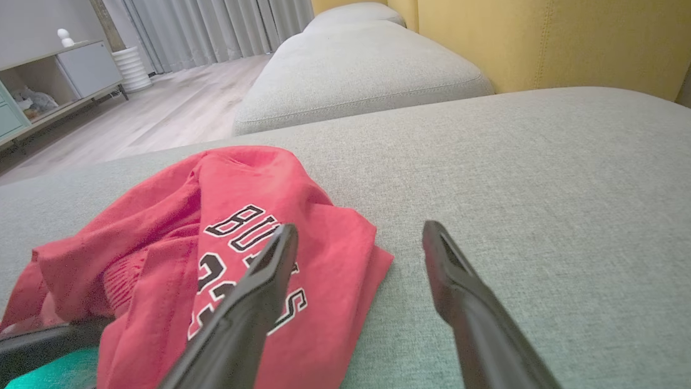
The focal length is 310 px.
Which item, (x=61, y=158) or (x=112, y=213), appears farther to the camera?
(x=61, y=158)

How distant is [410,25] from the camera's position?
5.261 feet

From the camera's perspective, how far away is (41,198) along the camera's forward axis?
0.372 metres

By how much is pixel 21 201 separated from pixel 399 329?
495mm

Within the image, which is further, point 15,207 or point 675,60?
point 675,60

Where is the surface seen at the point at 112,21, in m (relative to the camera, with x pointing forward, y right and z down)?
(2.823, -2.105, -1.566)

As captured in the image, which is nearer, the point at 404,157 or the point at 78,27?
the point at 404,157

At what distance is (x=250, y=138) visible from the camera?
41.9cm

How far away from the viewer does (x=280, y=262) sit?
0.292 feet

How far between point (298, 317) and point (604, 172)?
25.3 cm

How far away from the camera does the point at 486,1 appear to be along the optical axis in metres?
0.666

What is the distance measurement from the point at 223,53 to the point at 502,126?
3897 millimetres

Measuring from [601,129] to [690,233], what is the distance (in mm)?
148

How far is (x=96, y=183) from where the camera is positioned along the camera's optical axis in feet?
1.229

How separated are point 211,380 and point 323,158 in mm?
264

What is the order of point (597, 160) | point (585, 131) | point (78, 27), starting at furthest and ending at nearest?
point (78, 27), point (585, 131), point (597, 160)

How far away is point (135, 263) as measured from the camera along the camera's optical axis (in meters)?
0.156

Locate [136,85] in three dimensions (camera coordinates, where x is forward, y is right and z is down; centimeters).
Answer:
(298.8, -198.8, -103.8)

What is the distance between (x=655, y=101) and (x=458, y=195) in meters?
0.331

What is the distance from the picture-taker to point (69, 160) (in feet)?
5.620

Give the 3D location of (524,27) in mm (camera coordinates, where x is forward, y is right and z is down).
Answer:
(541, 319, -298)

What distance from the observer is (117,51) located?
2.890 metres

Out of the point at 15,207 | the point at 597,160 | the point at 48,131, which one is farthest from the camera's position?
the point at 48,131
